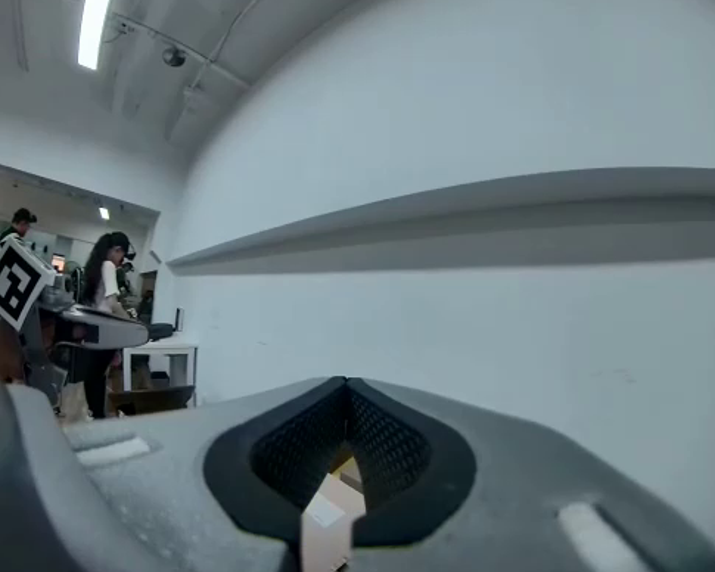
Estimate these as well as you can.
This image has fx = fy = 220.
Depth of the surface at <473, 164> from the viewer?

roughly 40.0 cm

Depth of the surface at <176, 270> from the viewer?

roughly 211.6 cm

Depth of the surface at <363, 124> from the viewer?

roughly 58.7 cm

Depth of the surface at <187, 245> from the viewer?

roughly 147.2 cm

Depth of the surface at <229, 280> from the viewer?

roughly 125.9 cm

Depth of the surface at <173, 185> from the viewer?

roughly 202.2 cm

